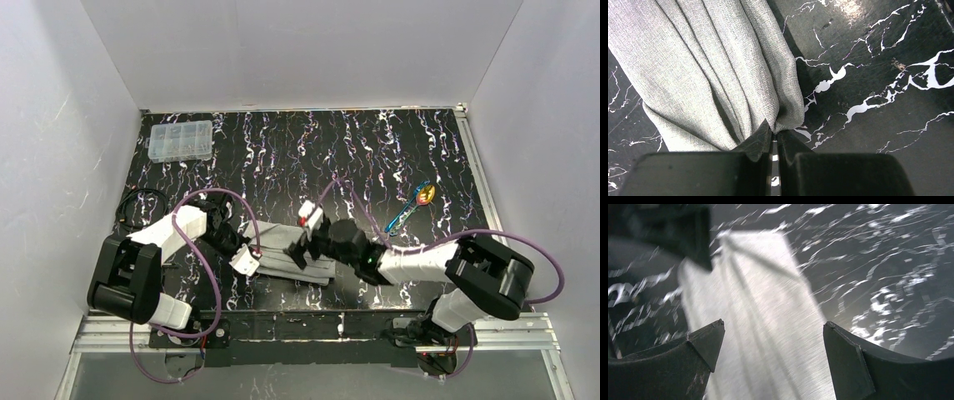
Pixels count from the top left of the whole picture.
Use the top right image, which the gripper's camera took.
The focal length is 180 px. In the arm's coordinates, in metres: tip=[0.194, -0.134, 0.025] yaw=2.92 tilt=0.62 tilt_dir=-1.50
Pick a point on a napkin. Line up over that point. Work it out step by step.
Napkin: pixel (710, 73)
Where the gripper would land: (778, 114)
Offset right in the picture ≈ -0.061 m
Offset up in the picture ≈ 0.038 m
Picture right, in the arm's axes = (cos(yaw), sin(yaw)) = (cos(2.92), sin(2.92)) = (-0.976, 0.220)
Picture up, in the arm's axes = (-sin(yaw), cos(yaw)) = (-0.220, -0.976)
Move = offset right * picture right + offset up * picture up = -0.061 * (-0.976, 0.220) + 0.038 * (-0.220, -0.976) = (0.051, -0.051) m
Goal = tip + move = (0.194, -0.134) + (0.051, -0.051) = (0.245, -0.185) m
Distance to move = sqrt(0.051^2 + (-0.051)^2) = 0.072 m
Lined up to begin with (within 0.02 m)? 0.072 >= 0.02, so no
